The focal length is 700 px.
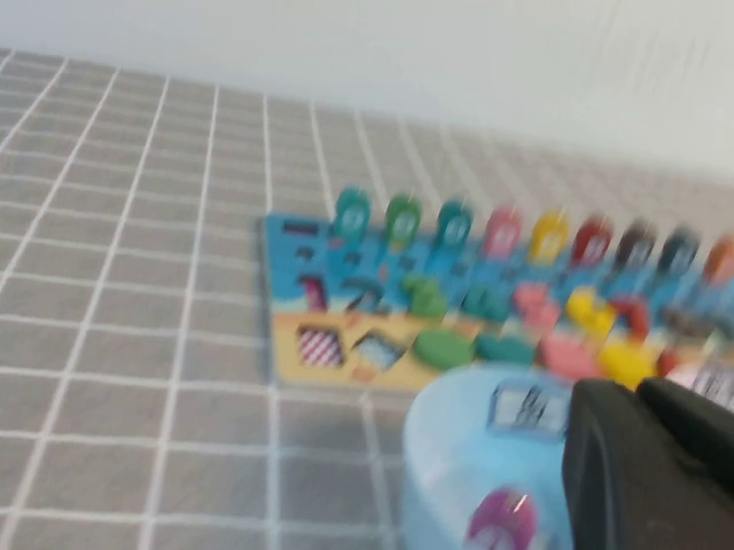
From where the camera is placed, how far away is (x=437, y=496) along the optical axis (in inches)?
12.11

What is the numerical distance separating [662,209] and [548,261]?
0.762 feet

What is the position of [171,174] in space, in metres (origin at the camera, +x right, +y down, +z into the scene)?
(-0.149, -0.081, 0.528)

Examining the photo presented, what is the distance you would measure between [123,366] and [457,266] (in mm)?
241

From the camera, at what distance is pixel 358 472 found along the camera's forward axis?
0.313 m

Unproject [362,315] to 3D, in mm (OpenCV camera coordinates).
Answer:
(-3, 20, 411)

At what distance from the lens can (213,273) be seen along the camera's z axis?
1.390 feet

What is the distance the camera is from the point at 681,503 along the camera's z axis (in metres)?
0.072

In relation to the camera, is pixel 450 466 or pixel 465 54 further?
pixel 465 54

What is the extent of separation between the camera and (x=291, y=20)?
27.42 inches

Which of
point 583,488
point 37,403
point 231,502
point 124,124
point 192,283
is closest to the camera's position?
point 583,488

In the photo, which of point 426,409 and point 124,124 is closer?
point 426,409

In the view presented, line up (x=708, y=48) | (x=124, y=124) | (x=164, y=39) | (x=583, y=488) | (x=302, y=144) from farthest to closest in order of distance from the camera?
(x=708, y=48) > (x=164, y=39) > (x=302, y=144) > (x=124, y=124) > (x=583, y=488)

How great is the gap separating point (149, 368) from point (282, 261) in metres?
0.127

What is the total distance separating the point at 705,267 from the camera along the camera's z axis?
1.889ft

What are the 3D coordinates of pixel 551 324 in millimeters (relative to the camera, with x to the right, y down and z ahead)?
(115, 27, 443)

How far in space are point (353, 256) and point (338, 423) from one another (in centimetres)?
15.9

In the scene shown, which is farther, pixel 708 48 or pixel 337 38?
pixel 708 48

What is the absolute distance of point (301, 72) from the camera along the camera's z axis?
725 mm

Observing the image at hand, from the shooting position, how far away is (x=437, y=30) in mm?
718

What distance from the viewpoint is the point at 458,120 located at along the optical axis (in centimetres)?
77.2

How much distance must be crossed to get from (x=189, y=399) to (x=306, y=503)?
78 millimetres

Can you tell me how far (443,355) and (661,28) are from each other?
1.793 ft
